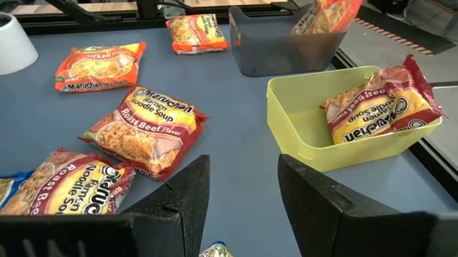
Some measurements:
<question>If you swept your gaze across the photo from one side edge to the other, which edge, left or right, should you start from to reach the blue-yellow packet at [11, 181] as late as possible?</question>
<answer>right</answer>
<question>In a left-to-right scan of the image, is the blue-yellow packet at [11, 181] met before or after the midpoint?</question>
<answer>before</answer>
